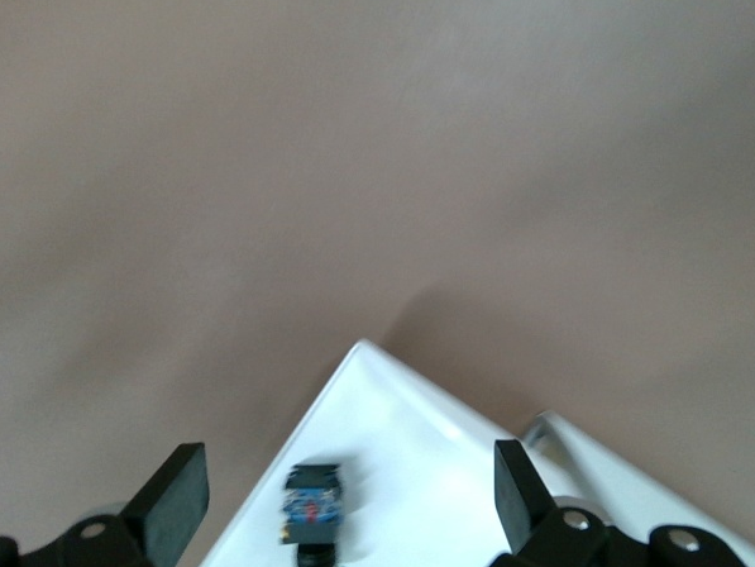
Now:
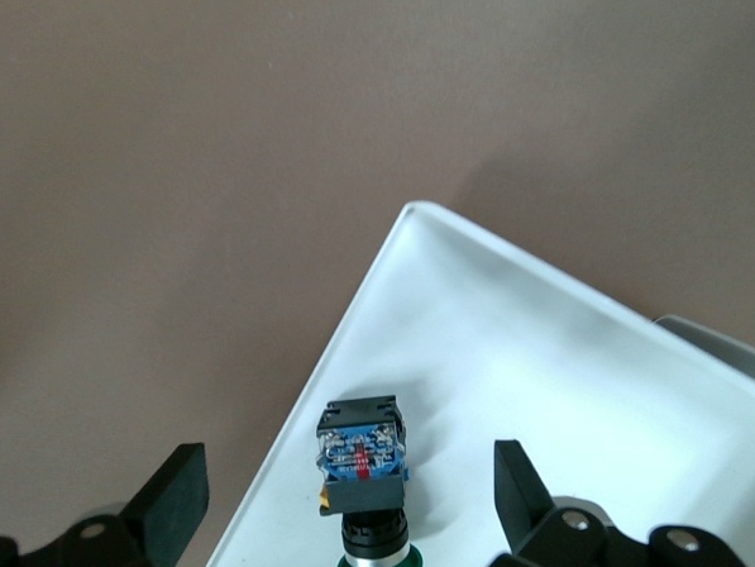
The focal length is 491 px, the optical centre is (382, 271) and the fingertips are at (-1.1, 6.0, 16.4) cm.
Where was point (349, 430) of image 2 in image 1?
[304, 490]
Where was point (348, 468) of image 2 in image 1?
[302, 515]
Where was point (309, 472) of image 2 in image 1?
[276, 511]
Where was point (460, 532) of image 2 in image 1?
[376, 560]
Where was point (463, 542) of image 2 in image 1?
out of view
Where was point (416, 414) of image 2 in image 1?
[352, 478]
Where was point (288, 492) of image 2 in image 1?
[261, 523]
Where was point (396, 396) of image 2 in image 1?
[339, 465]
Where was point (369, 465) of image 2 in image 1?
[316, 514]
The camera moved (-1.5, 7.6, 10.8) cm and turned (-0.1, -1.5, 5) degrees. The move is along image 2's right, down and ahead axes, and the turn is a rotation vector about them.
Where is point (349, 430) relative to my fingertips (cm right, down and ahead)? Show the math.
In image 1: (304, 490)
Lens distortion: small
Without the rotation = (304, 490) rotated by (0.1, 1.5, -5) degrees = (336, 494)
Parallax in y = 494 - 430 = 64 px
Pixels from centre = 494 - 271 = 223 px
Depth = (focal length · move down - pixels from centre · move ahead) / parallax = (491 · 7.6 - 223 · 10.8) / 64 = (3731.6 - 2408.4) / 64 = 1323.2 / 64 = 20.7 cm
Right of the camera = (x - centre x) · depth / focal length = (349 - 382) · 20.7 / 491 = -1.4 cm
Down from the camera = (y - centre y) · depth / focal length = (430 - 271) · 20.7 / 491 = 6.7 cm
From the fingertips = (right, down, depth) - fingertips = (-1.4, 6.7, 20.7) - (-1.1, 6.0, 16.4) = (-0.3, 0.7, 4.3) cm
Between the fingers? no
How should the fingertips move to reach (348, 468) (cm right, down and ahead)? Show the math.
In image 1: (302, 515)
Lens distortion: small
Without the rotation = (302, 515) rotated by (0.1, 1.5, -5) degrees = (337, 519)
Parallax in y = 519 - 468 = 51 px
Pixels from centre = 519 - 271 = 248 px
Depth = (focal length · move down - pixels from centre · move ahead) / parallax = (491 · 7.6 - 248 · 10.8) / 51 = (3731.6 - 2678.4) / 51 = 1053.2 / 51 = 20.7 cm
Right of the camera = (x - centre x) · depth / focal length = (348 - 382) · 20.7 / 491 = -1.4 cm
Down from the camera = (y - centre y) · depth / focal length = (468 - 271) · 20.7 / 491 = 8.3 cm
From the fingertips = (right, down, depth) - fingertips = (-1.4, 8.3, 20.7) - (-1.1, 6.0, 16.4) = (-0.3, 2.3, 4.3) cm
Between the fingers? no
